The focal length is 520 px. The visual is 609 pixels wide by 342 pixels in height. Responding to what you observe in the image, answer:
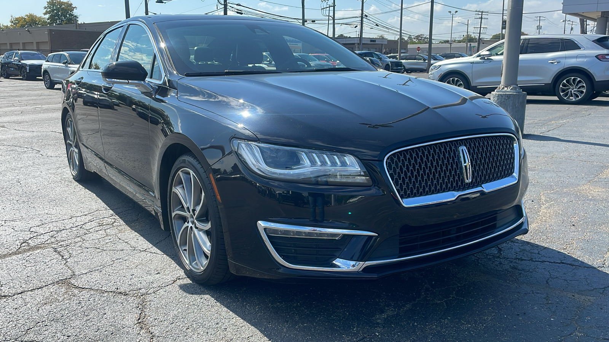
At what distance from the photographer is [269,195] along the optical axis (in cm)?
242

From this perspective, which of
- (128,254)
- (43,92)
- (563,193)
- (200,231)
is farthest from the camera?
(43,92)

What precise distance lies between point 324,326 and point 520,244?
5.98 ft

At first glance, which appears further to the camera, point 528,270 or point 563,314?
point 528,270

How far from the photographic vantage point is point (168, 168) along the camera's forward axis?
3.30 m

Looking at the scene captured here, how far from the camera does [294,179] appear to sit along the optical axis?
7.85 ft

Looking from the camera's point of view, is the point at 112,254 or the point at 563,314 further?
the point at 112,254

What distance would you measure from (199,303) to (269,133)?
1052 mm

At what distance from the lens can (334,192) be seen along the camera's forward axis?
237 cm

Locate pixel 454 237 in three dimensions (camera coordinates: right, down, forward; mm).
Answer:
(760, 336, 2633)

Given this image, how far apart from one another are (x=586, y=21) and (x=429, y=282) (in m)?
38.6

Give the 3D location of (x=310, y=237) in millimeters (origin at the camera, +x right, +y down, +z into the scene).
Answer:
(26, 309, 2406)

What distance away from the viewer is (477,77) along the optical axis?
13.7m

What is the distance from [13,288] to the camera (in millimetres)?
3049

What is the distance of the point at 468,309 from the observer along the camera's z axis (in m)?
2.76

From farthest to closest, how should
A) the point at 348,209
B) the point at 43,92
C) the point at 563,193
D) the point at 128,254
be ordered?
the point at 43,92 > the point at 563,193 > the point at 128,254 > the point at 348,209

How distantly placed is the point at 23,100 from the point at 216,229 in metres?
15.5

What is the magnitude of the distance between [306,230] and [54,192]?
12.2 feet

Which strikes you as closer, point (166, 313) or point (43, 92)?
point (166, 313)

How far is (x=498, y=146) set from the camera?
9.41ft

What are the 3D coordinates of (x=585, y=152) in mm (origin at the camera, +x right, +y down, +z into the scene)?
(3654, -235, 6754)

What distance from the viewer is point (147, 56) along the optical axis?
3.83 metres

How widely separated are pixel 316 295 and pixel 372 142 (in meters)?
1.00
